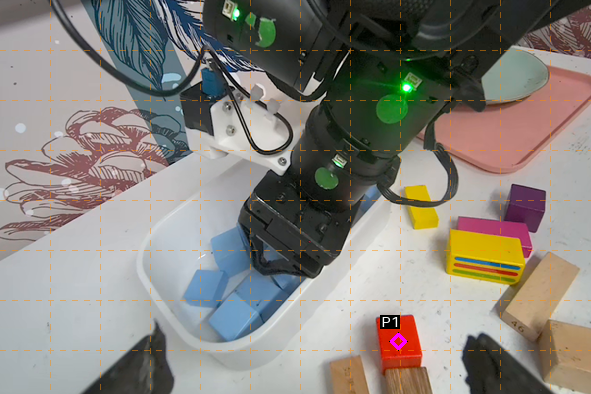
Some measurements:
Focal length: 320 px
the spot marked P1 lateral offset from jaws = Right 63 millimeters.
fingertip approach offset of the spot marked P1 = 92 millimeters.
